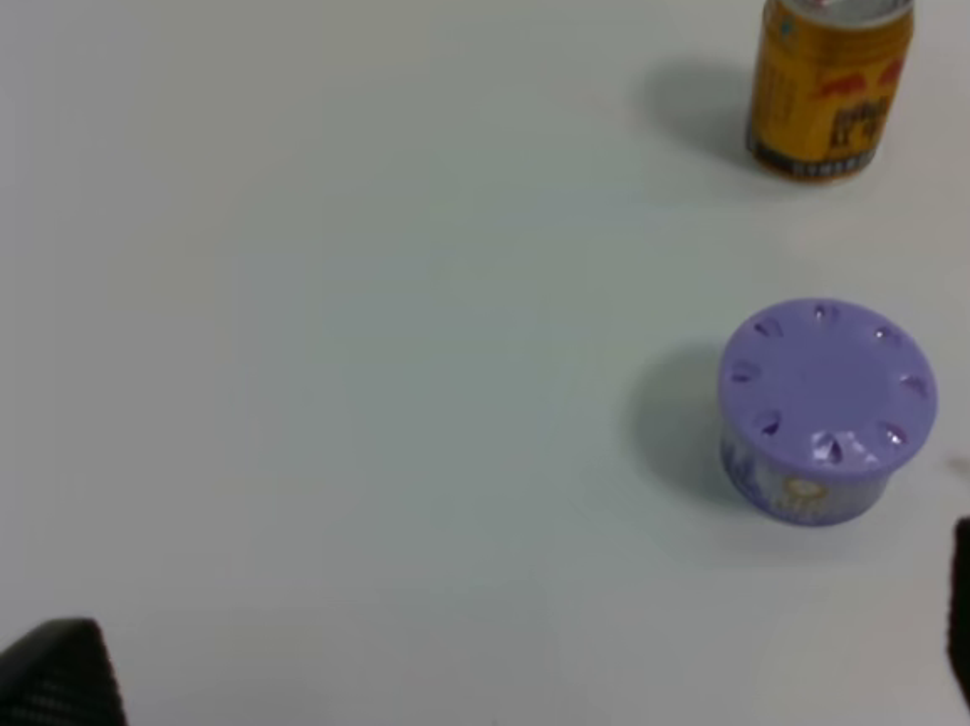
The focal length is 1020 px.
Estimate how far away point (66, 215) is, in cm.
50.7
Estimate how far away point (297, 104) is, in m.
0.558
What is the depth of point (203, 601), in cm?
38.1
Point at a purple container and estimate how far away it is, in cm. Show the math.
Position in the image: (826, 409)
Opposite edges: (827, 300), (827, 525)
Size in pixels = 525 - 300 = 225 px
Real size ≈ 8.6 cm
Depth = focal length * real size / size in pixels = 1020 * 8.6 / 225 = 39.0 cm
